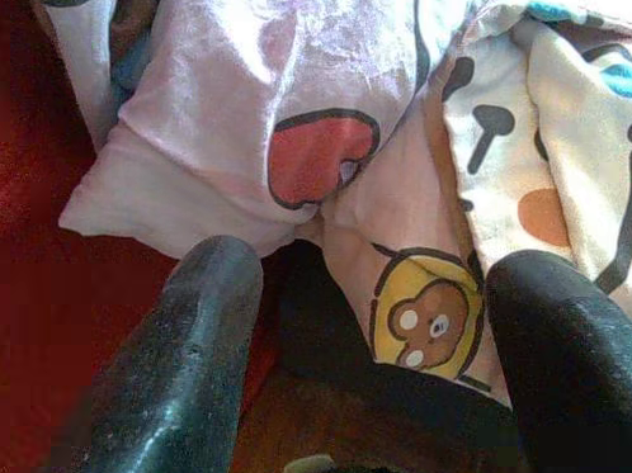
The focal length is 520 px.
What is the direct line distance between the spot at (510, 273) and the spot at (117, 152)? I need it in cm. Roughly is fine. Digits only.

17

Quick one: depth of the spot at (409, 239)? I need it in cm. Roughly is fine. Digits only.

24

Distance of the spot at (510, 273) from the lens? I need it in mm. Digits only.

95

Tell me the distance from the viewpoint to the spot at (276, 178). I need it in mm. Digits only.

237

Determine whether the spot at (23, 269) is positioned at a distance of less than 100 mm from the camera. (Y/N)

N.

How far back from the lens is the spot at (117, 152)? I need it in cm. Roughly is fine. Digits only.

21

